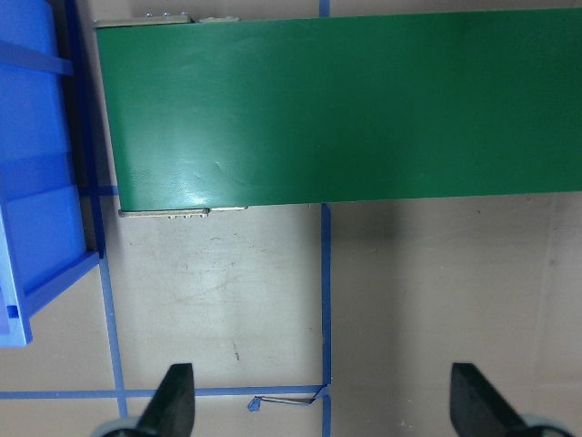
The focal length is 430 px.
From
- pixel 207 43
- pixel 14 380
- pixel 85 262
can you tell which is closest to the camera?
pixel 207 43

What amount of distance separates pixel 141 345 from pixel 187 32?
33.9 centimetres

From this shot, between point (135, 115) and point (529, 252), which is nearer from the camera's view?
point (135, 115)

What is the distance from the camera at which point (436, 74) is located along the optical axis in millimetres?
360

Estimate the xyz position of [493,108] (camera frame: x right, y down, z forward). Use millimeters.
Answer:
(168, -95, 366)

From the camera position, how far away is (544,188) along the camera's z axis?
380 millimetres

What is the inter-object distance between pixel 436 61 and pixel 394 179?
10.5 cm

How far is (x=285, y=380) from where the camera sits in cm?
49.6

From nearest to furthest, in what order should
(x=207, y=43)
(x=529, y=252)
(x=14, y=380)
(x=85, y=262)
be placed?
(x=207, y=43), (x=85, y=262), (x=529, y=252), (x=14, y=380)

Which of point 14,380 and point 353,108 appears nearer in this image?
point 353,108

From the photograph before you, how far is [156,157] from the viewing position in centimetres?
37.0

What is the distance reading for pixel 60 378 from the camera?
1.620 feet

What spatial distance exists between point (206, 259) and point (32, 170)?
0.183m

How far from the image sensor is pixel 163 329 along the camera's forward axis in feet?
1.575

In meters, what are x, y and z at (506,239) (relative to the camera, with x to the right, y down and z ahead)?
(0.224, 0.023, 0.458)

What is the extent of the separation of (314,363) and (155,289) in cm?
19.9

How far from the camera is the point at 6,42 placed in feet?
1.070

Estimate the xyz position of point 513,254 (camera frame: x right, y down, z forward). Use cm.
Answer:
(23.4, 3.9, 46.2)

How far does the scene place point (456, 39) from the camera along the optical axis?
1.163 feet

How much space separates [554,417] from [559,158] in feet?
1.086

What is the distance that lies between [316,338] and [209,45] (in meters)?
0.322

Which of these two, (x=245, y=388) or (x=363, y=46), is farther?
(x=245, y=388)

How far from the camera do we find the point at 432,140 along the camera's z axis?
371 mm
